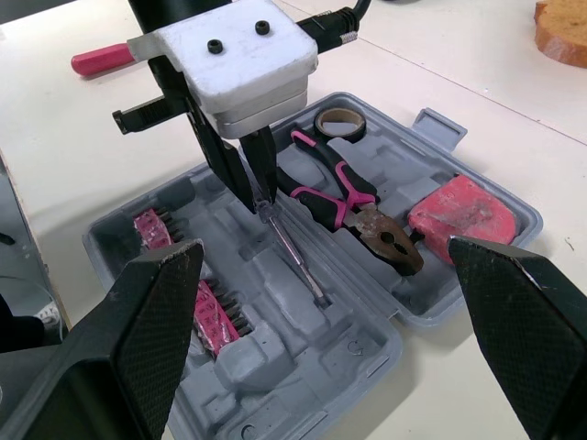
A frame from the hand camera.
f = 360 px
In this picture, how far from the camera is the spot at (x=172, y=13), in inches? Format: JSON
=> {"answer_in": 6.3}
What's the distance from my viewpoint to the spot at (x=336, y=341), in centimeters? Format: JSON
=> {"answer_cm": 19.8}
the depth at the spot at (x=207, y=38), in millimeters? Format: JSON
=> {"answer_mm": 136}
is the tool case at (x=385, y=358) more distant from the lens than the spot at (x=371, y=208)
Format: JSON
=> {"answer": false}
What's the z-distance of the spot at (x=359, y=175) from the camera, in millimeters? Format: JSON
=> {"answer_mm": 267}
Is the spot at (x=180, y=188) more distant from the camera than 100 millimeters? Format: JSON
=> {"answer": true}
